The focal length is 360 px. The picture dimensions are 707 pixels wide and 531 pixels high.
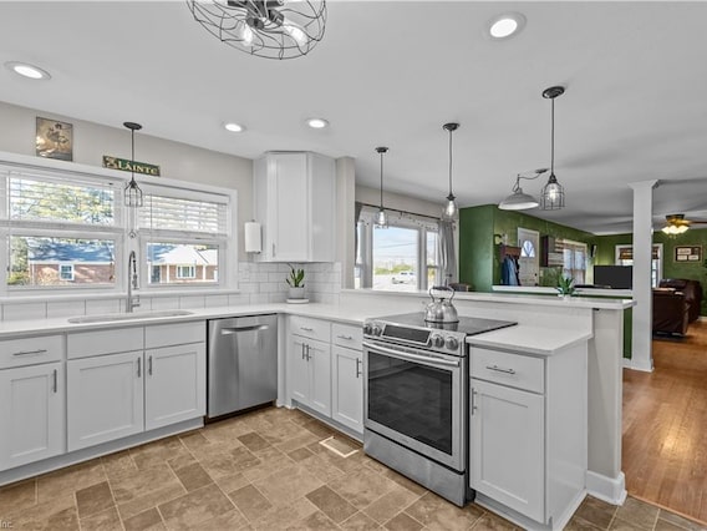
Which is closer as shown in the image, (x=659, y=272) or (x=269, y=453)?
(x=269, y=453)

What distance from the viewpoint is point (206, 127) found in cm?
304

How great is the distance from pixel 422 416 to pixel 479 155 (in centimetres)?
274

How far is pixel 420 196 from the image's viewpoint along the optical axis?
579 cm

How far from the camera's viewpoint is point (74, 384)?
2.37 metres

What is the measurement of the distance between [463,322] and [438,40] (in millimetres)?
1625

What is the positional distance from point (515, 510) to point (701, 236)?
10.7m

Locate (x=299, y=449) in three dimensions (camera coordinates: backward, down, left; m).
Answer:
(-2.55, 1.29, 0.37)

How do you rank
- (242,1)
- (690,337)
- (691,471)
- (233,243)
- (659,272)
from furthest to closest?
1. (659,272)
2. (690,337)
3. (233,243)
4. (691,471)
5. (242,1)

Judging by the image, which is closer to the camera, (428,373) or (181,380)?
(428,373)

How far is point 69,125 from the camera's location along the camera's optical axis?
9.41 feet

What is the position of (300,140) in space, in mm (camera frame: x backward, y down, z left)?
(-3283, -1134, 470)

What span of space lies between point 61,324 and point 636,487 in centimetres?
367

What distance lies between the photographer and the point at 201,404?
2886 mm

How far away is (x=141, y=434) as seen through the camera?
2.66 m

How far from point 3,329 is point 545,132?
4084 mm

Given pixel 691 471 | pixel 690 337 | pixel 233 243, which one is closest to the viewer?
pixel 691 471

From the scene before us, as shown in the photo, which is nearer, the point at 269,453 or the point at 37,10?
the point at 37,10

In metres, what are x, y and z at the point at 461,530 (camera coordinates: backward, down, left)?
(-1.73, 1.29, -0.53)

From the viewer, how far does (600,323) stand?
1.98 metres

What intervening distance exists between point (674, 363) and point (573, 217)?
3.84 m

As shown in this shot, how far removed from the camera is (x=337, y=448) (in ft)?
8.41

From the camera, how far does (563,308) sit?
211 centimetres
